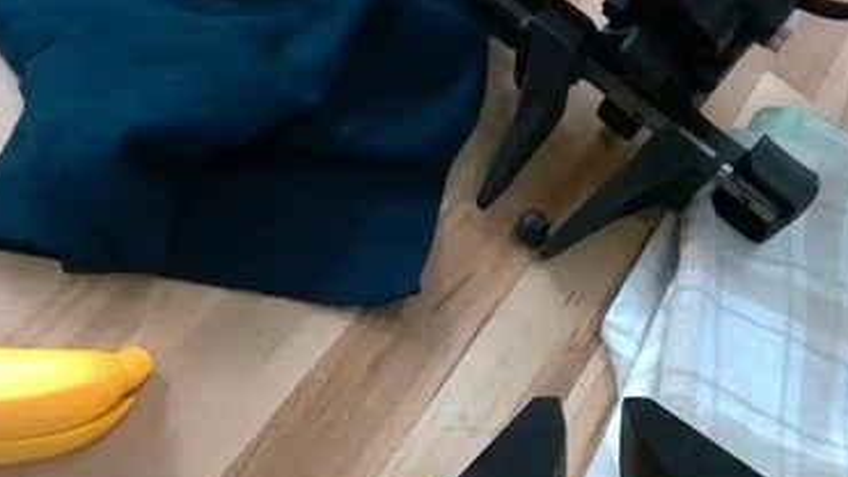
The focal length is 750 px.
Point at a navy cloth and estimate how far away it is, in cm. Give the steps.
Location: (234, 74)
Edges: (21, 97), (482, 97)
Apparent span = 482 - 21 = 461 px
Real span ~ 17.0 cm
Distance = focal length * real span / apparent span = 750 * 17.0 / 461 = 27.7 cm
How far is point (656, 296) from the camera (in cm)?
32.6
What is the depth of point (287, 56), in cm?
29.4
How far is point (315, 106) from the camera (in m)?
0.290
